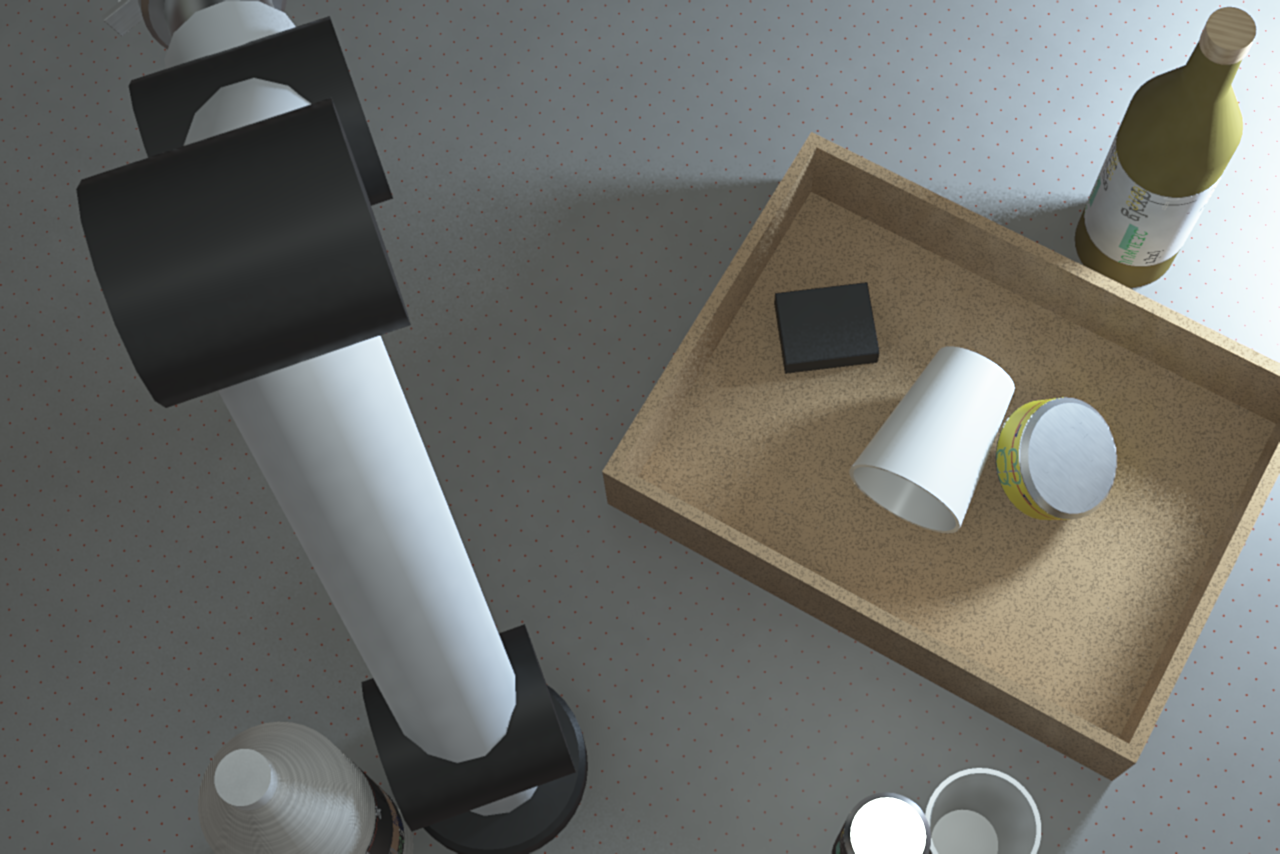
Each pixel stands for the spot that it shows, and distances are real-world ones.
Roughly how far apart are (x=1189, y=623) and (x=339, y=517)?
0.63m

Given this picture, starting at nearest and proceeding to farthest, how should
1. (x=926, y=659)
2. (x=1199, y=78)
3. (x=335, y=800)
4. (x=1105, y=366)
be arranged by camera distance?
1. (x=335, y=800)
2. (x=1199, y=78)
3. (x=926, y=659)
4. (x=1105, y=366)

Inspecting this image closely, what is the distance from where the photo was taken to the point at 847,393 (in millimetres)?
1369

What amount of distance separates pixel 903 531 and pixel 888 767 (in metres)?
0.17

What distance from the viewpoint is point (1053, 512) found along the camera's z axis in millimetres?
1287

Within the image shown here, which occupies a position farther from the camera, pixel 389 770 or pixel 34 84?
pixel 34 84

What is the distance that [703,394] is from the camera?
1.37 meters

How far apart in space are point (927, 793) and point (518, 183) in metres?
0.55

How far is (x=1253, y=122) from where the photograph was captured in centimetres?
143.5

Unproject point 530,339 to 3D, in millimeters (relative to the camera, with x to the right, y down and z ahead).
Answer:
(-82, -65, 1395)

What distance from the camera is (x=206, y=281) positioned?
709mm

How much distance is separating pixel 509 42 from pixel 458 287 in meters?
0.21

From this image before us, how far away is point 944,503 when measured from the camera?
1260mm

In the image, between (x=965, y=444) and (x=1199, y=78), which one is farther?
(x=965, y=444)

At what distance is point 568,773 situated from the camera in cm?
112.7

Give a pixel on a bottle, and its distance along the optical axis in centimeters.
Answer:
(1167, 158), 121.4 centimeters

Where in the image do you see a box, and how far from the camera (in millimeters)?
(826, 327), 1365 millimeters

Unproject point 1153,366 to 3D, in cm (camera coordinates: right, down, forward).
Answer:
(37.7, -4.4, 136.8)

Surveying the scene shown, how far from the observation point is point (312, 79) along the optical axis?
906 mm
